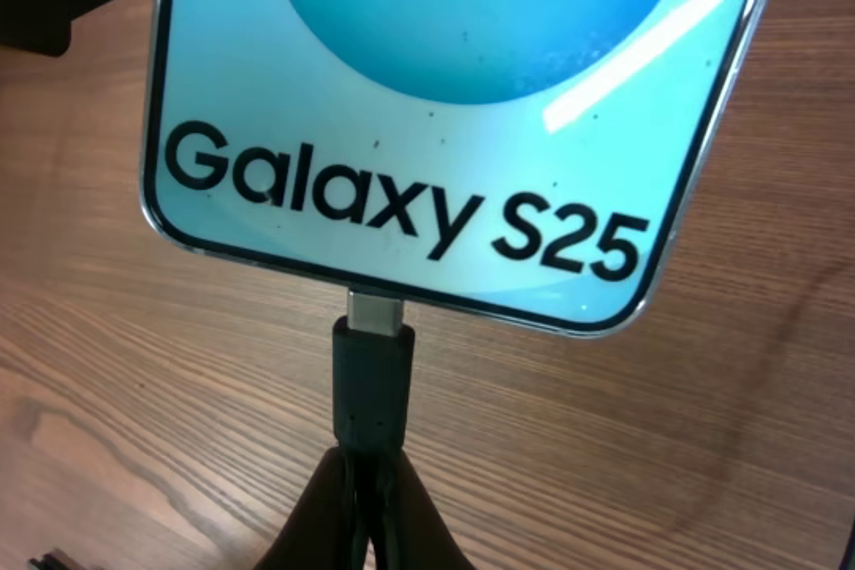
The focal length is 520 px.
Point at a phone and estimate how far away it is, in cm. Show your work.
Pixel: (429, 151)
Endpoints: (143, 167), (699, 167)
Span in the image = 699 - 143 = 556 px
Real span ~ 7.9 cm
Depth = focal length * real span / span in the image = 520 * 7.9 / 556 = 7.4 cm
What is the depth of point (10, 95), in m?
0.617
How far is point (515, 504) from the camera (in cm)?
30.5
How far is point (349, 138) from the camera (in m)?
0.073
